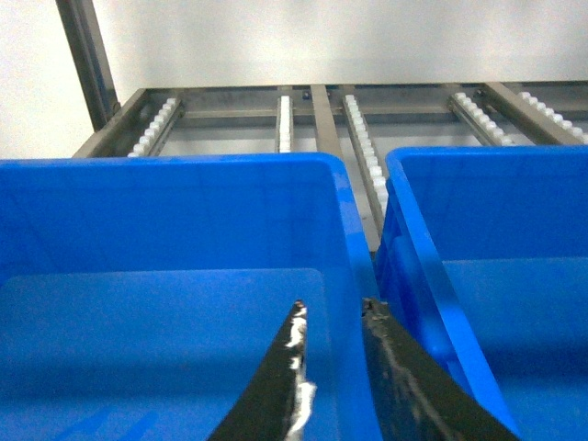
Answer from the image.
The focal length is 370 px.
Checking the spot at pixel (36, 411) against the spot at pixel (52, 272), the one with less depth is the spot at pixel (36, 411).
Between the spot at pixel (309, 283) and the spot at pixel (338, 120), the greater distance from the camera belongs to the spot at pixel (338, 120).
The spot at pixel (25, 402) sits 14 in from the camera.
